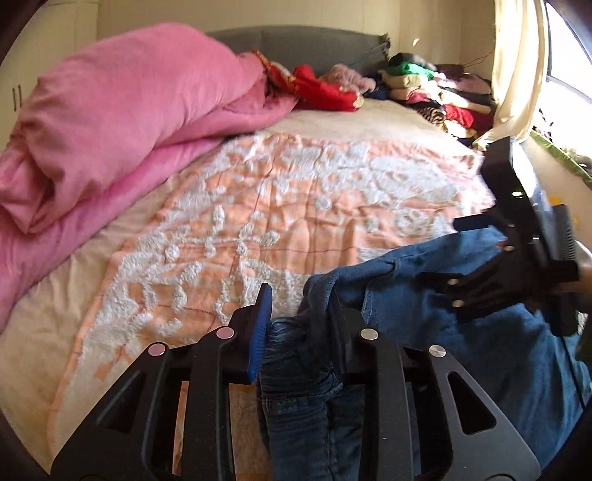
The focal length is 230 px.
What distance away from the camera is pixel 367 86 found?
1253 millimetres

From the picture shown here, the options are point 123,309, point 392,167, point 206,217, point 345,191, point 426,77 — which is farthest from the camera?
point 426,77

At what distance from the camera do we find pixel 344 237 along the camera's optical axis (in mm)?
239

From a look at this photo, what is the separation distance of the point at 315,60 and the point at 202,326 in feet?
6.34

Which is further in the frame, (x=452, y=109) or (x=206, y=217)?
(x=452, y=109)

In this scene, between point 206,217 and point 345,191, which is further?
point 345,191

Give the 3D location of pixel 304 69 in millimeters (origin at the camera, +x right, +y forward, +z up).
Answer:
(43, 822, 749)

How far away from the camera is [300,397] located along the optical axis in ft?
0.40

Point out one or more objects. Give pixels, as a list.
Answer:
- cream curtain (518, 74)
- folded pink duvet (111, 111)

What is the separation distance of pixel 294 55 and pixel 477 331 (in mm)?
1964

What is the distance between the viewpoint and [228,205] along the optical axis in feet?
0.89

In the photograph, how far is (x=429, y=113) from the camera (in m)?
1.18

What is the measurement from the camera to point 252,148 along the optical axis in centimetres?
42.3

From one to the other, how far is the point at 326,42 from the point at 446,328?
201.2 centimetres

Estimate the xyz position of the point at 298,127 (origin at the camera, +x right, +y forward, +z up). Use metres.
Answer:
(0.009, 0.613, 0.320)

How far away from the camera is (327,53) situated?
1.37 meters

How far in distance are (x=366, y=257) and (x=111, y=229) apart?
352 millimetres

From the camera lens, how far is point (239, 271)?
204mm
